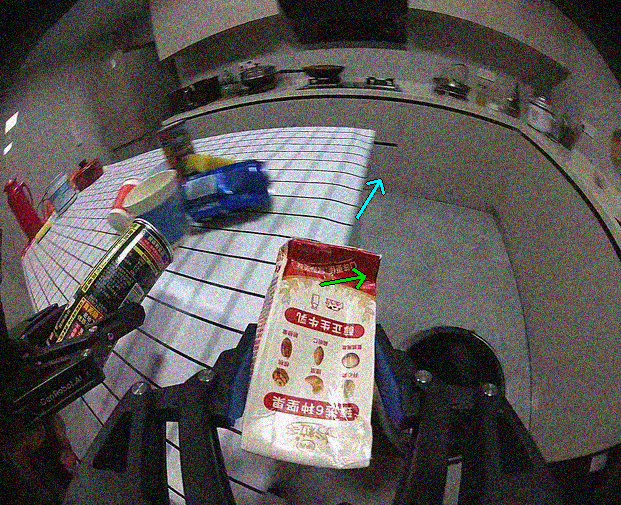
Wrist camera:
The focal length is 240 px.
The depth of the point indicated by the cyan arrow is 1.70 m.
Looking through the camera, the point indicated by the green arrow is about 0.12 m away.
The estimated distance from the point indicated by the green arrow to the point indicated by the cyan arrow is 1.79 m.
